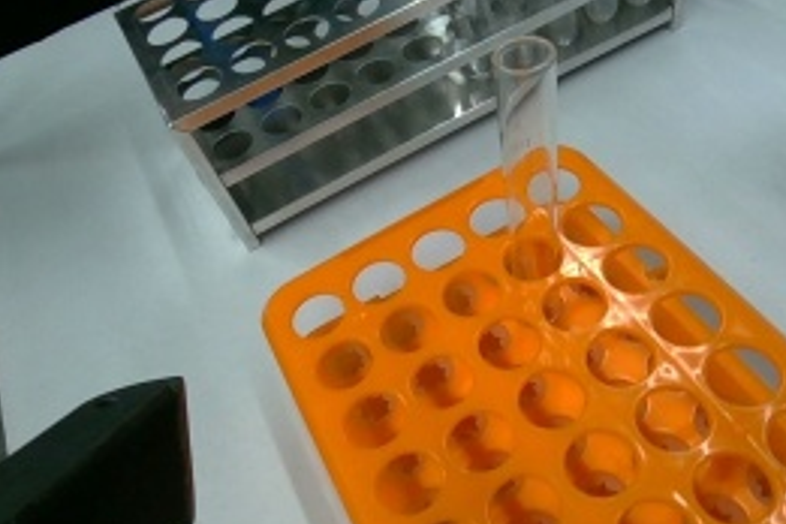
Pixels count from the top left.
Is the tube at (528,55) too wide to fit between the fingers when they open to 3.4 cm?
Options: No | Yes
No

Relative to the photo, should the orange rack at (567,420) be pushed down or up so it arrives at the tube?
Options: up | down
up

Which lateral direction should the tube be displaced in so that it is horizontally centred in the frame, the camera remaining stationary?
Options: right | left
left

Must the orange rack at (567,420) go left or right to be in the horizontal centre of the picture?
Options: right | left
left

